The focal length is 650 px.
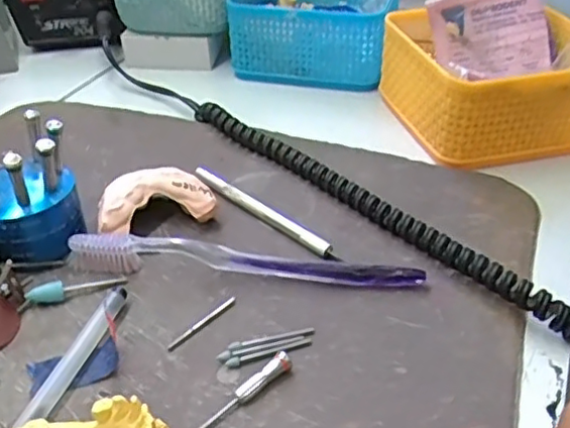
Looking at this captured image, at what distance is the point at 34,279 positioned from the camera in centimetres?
34.8

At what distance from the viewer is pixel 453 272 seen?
34.7cm

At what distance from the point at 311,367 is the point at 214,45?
342mm

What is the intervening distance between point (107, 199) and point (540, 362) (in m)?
0.24

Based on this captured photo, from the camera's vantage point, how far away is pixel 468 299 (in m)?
0.34

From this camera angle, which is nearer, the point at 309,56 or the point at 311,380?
the point at 311,380

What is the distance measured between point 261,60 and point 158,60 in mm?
94

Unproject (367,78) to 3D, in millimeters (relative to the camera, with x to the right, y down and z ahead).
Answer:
(66, -109, 526)

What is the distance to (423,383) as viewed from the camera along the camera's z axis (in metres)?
0.29

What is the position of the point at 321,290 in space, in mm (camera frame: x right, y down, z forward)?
(19, 40, 340)

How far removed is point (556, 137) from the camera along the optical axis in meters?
0.44

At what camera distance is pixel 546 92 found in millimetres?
417

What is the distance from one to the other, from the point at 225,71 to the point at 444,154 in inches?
8.51

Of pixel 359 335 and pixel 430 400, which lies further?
pixel 359 335

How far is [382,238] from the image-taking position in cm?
37.5

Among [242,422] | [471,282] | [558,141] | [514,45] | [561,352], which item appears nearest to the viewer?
[242,422]

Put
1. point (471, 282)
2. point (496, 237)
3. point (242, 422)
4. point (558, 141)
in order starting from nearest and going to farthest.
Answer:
1. point (242, 422)
2. point (471, 282)
3. point (496, 237)
4. point (558, 141)

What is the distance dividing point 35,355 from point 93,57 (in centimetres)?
34.9

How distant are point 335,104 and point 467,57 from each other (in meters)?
0.11

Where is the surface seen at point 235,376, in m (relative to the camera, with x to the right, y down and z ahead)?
(-0.022, 0.073, 0.294)

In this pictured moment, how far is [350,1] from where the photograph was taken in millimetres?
597

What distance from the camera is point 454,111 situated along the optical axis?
413 millimetres

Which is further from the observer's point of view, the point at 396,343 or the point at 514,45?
the point at 514,45
